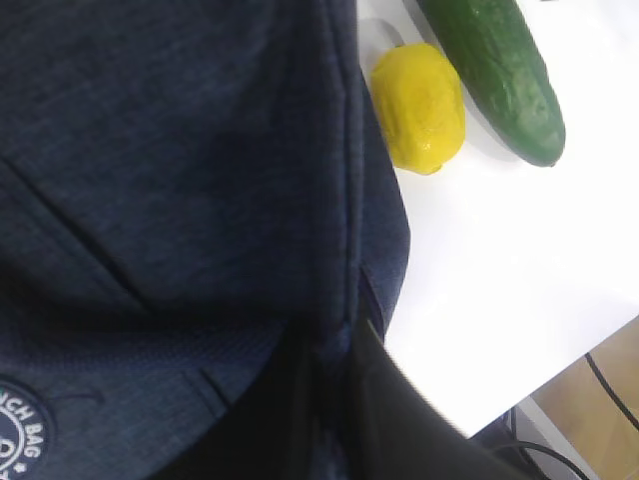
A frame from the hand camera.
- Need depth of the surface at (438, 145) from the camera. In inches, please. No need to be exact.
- Approx. 9 inches.
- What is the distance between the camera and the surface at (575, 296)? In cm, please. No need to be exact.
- Approx. 35 centimetres.
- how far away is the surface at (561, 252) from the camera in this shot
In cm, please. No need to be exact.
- Approx. 35 centimetres.
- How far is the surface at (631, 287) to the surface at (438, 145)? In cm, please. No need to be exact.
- Approx. 23 centimetres.
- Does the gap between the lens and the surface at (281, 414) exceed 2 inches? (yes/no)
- Yes.
